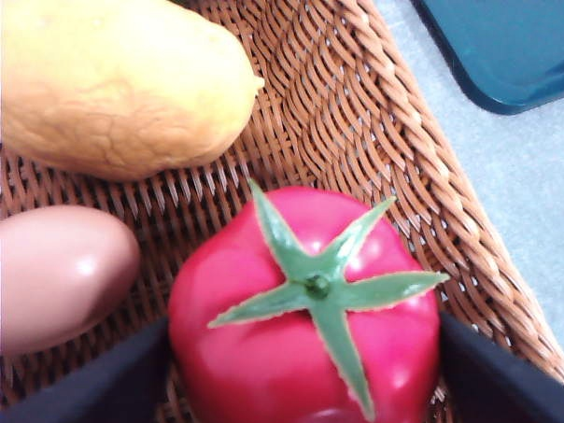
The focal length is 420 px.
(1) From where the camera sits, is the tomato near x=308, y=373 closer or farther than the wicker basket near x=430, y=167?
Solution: closer
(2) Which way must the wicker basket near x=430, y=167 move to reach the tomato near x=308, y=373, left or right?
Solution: left
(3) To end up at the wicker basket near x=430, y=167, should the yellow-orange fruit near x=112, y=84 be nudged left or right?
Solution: right
